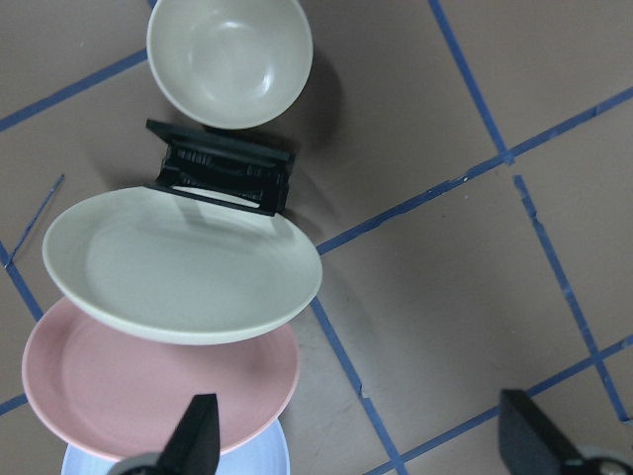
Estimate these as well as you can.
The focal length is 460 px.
> Compared with the jaws, is the blue plate at pixel (x=264, y=454) on the left or the right?
Left
> Compute the distance along the gripper's forward axis from the finger tips to the blue plate at pixel (x=264, y=454). In millimetres, please. Roughly is fine.
Approximately 268 mm
> vertical distance from gripper axis to the blue plate at pixel (x=264, y=454) (tool frame), in millimetres? Roughly is fine.
Down: 182 mm
